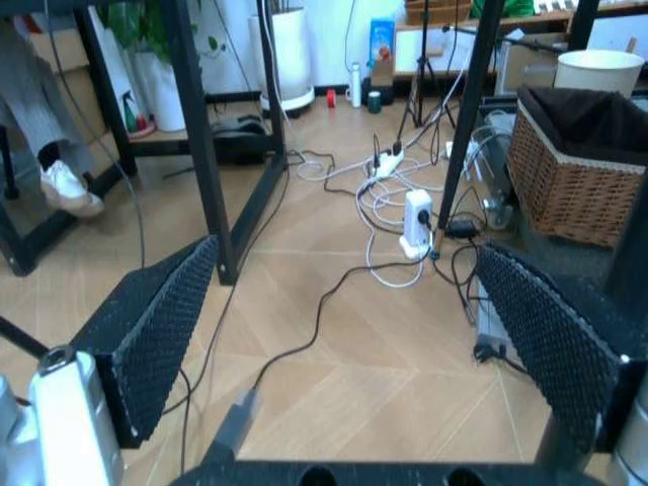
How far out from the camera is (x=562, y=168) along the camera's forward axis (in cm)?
82.8

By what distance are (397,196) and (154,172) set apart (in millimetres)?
1341

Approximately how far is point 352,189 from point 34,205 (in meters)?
1.641

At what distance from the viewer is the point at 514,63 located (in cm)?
179.7

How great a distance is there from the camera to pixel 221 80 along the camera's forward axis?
2.554 metres

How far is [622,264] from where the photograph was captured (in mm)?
282

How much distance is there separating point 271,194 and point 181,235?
41.1 cm

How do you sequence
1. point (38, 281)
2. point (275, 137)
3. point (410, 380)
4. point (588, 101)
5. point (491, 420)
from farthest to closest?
point (275, 137) → point (38, 281) → point (588, 101) → point (410, 380) → point (491, 420)

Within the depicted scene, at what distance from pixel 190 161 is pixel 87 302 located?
0.935m

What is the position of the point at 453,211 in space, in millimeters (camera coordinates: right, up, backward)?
(511, 99, -1276)

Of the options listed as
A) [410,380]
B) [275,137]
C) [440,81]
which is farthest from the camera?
[440,81]

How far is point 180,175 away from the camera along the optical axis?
1765 mm

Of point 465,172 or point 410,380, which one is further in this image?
point 465,172

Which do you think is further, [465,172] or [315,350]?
[465,172]

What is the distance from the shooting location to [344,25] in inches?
91.17

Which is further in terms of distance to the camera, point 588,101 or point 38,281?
point 38,281

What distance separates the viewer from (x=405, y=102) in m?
2.262

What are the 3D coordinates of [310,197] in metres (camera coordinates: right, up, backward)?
(-0.053, 0.158, -1.475)

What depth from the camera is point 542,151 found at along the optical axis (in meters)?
0.901

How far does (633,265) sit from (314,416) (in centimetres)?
63.4

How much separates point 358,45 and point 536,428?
2.156 metres

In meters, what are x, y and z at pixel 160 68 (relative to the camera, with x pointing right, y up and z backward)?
(-1.056, 0.864, -2.120)

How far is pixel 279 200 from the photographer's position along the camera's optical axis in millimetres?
1480
